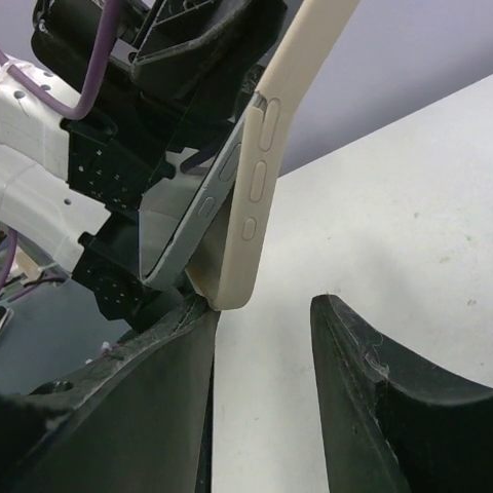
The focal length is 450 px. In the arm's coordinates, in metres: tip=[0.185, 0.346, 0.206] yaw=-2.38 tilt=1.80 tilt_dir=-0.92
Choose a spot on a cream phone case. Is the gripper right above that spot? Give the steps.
Cream phone case: pixel (225, 261)
Going straight down, the gripper lands at: (263, 300)
Offset right in the picture ≈ 0.005 m, ignoring height (the point only appears left of the landing spot because of the viewpoint)
Offset up in the picture ≈ -0.018 m, ignoring height (the point only appears above the landing spot because of the viewpoint)
Picture right, in the arm's axes = (cos(yaw), sin(yaw)) = (cos(-2.38), sin(-2.38)) = (-0.724, -0.690)
Picture up, in the arm's axes = (-sin(yaw), cos(yaw)) = (0.690, -0.724)
Move = offset right × picture right + offset up × picture up = 0.005 × (-0.724, -0.690) + (-0.018) × (0.690, -0.724) = (-0.016, 0.010) m
New position = tip + move = (0.185, 0.346) + (-0.016, 0.010) = (0.169, 0.356) m
Length of the move = √((-0.016)² + 0.010²) = 0.019 m
Lined up (within 0.02 m)? 0.019 < 0.02, so yes
